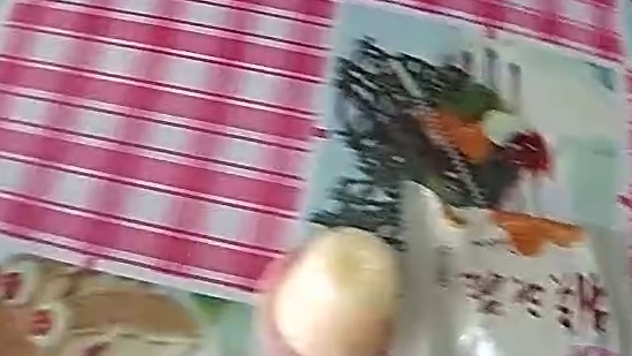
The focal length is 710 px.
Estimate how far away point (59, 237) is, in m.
0.23
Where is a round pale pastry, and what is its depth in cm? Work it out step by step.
Location: (332, 313)
Edge pixels: (271, 286), (398, 311)
Apparent size = √((398 - 271)² + (311 - 286)²) = 129 px
Physical size ≈ 3.8 cm
Depth = focal length × physical size / apparent size = 710 × 3.8 / 129 = 20.9 cm
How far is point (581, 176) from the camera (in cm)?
24.4
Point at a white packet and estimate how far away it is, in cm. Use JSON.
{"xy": [522, 308], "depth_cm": 20.3}
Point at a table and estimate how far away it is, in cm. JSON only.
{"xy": [129, 89], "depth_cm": 25.3}
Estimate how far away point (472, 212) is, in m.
0.22
